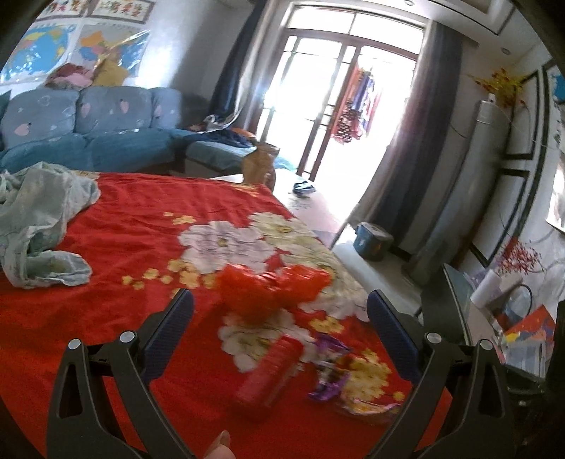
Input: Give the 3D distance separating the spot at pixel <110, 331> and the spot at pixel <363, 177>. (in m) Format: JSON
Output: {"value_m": 2.68}
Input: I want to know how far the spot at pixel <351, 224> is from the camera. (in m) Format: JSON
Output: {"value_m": 2.09}
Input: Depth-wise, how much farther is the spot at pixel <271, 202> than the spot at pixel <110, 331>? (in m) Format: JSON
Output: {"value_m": 0.43}
